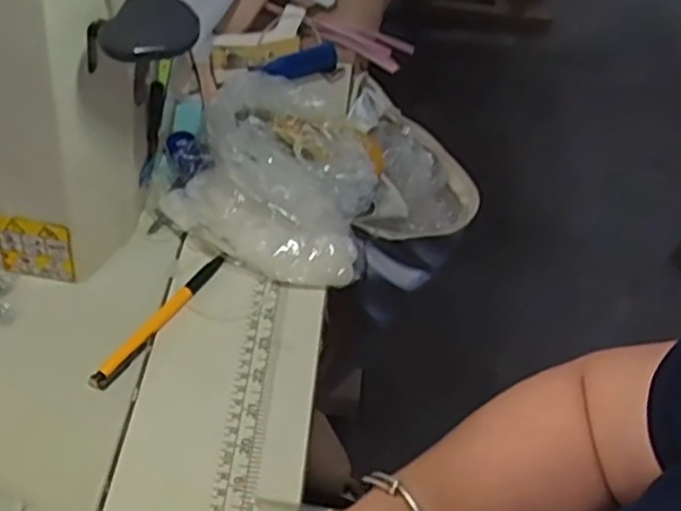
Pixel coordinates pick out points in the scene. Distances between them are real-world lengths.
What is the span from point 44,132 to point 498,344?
132.4cm

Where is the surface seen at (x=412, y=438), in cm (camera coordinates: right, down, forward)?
(16.5, 42.1, 165.0)

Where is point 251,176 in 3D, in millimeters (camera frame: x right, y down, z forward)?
(-61, -54, 492)

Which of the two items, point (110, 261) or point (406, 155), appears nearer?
point (110, 261)

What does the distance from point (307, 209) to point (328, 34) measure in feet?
1.003

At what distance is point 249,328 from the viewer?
1.644 feet

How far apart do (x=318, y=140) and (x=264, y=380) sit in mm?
212

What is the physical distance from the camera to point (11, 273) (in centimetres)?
49.8

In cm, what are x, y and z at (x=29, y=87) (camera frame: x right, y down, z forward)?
(-16.9, -9.2, 39.0)

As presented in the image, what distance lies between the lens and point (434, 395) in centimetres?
162.0

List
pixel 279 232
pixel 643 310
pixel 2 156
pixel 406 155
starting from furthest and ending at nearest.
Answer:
pixel 643 310 > pixel 406 155 > pixel 279 232 > pixel 2 156

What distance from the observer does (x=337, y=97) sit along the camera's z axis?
2.316 feet

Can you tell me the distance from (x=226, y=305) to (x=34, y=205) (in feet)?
0.469

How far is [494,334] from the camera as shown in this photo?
5.218 feet

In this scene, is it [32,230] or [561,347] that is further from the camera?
[561,347]

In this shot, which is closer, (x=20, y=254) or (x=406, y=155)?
(x=20, y=254)

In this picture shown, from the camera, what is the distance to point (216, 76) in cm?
69.4

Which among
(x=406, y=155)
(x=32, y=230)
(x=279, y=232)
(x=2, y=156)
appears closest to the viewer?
(x=2, y=156)

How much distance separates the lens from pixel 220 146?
0.493 m

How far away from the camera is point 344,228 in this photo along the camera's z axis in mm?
532

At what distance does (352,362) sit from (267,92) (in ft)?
3.448

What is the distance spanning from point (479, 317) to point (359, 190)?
1101 millimetres

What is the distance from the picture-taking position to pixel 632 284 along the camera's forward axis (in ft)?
5.364
